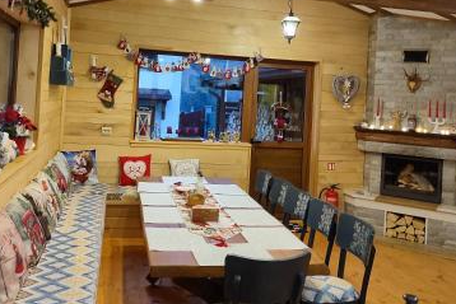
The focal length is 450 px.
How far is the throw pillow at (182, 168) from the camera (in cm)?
534.4
